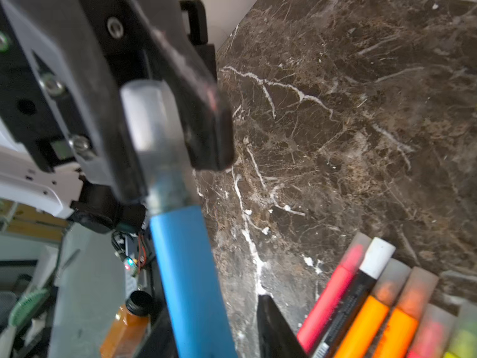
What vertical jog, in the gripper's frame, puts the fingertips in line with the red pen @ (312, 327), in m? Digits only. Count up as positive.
-0.113
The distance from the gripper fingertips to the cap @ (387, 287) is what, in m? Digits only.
0.166
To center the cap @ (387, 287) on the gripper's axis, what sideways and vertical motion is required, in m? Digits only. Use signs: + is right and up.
[0.140, -0.062]
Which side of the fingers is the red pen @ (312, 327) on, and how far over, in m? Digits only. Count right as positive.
0.087
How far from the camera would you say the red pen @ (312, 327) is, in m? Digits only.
0.201
